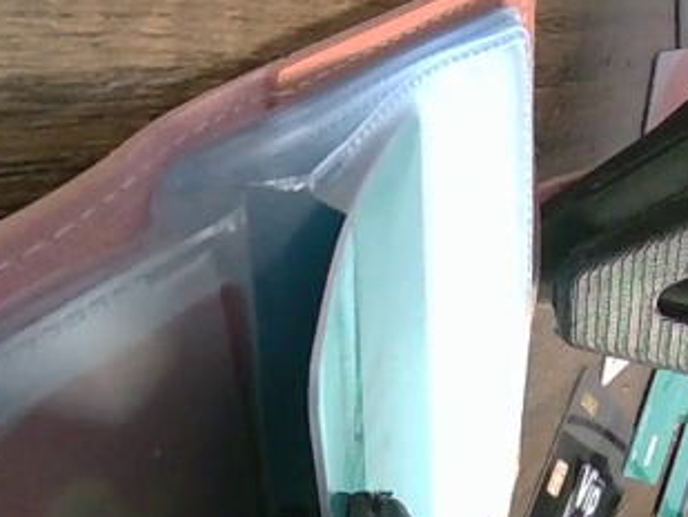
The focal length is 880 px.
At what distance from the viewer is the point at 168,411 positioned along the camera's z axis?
89mm

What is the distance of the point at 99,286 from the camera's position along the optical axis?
0.080 metres

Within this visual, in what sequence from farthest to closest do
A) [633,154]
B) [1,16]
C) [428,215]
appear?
[633,154] > [428,215] > [1,16]

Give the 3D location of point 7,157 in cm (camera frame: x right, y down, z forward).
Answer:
(-2.7, -0.8, 7.0)

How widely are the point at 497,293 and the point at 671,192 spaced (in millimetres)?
39

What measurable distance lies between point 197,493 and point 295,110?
0.043 metres

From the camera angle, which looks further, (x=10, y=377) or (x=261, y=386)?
(x=261, y=386)

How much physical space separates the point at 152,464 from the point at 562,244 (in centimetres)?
9.0

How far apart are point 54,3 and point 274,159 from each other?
0.097 feet

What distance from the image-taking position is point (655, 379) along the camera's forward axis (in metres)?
0.271

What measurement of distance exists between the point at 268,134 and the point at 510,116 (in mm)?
53

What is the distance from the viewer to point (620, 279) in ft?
0.453

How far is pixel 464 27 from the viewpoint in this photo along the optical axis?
11.8 centimetres

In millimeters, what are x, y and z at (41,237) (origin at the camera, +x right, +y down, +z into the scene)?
(-26, -2, 74)

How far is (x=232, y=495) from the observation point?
0.332ft

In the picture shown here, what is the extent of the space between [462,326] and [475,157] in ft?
0.089

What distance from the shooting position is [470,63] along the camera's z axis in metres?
0.120

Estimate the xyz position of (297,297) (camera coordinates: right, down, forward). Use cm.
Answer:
(-0.5, 0.4, 10.1)

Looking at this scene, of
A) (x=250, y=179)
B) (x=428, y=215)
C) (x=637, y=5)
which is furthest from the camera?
(x=637, y=5)

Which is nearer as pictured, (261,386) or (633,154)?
(261,386)

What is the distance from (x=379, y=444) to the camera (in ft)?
0.419

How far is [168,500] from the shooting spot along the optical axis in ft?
0.303
